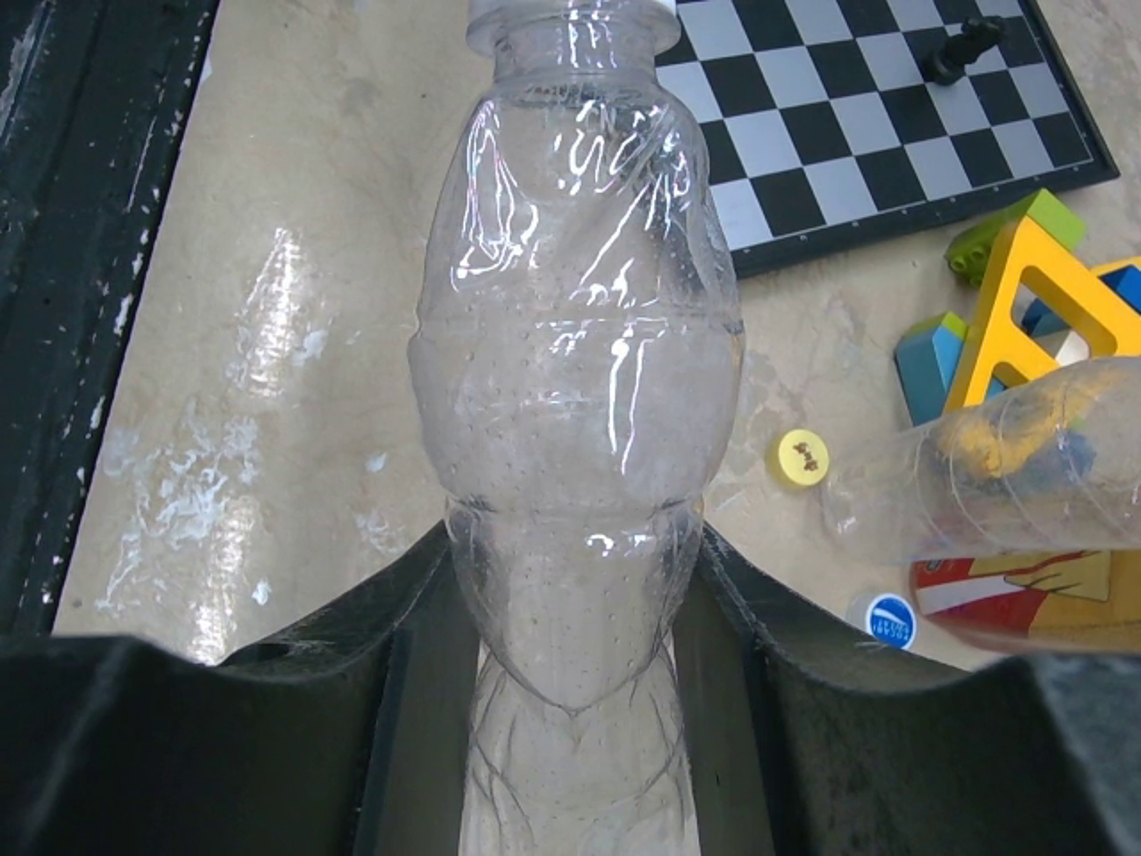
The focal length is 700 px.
1. If someone slid the bottle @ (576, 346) over to the checkerboard @ (838, 152), would it travel up or down in the frame?
up
2. In this gripper camera view, is the yellow cap @ (797, 455) too wide to fit between fingers that open to 1 cm?
yes
3. To reach the bottle, which way would the checkerboard @ (838, 152) need to slide across the image, right or left?
left
